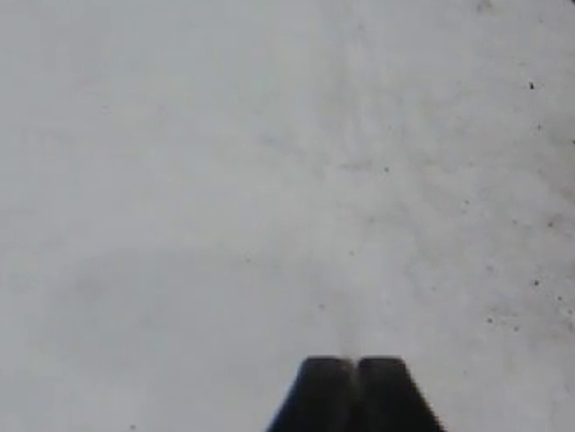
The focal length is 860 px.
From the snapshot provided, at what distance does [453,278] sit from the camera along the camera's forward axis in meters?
0.270

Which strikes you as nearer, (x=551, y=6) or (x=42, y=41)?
(x=42, y=41)

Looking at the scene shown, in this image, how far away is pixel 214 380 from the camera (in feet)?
0.775

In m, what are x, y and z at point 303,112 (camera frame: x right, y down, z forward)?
(0.006, -0.037, 0.311)

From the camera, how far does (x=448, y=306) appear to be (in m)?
0.263

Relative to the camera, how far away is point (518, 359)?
0.834 ft

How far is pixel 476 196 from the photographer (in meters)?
0.296

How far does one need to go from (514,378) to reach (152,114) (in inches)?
5.81

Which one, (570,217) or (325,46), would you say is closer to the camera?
(570,217)

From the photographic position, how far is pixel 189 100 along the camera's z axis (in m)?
0.307

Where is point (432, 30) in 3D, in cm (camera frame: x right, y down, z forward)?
(6.1, -7.8, 35.6)

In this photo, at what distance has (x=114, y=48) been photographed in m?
0.320

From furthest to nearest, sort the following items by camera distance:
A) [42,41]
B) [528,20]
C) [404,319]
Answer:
1. [528,20]
2. [42,41]
3. [404,319]

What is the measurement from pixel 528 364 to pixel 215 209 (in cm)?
10.7

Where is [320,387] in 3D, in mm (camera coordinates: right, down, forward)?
(4, 21, 106)

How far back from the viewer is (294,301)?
10.11 inches

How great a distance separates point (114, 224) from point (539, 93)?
17.7 cm

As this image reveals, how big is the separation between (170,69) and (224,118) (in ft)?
0.101

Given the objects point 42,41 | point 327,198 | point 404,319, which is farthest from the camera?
point 42,41

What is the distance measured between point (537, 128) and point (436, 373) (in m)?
0.122

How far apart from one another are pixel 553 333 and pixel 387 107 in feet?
0.346

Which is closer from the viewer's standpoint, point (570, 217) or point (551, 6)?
point (570, 217)

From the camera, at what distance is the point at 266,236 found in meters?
0.271
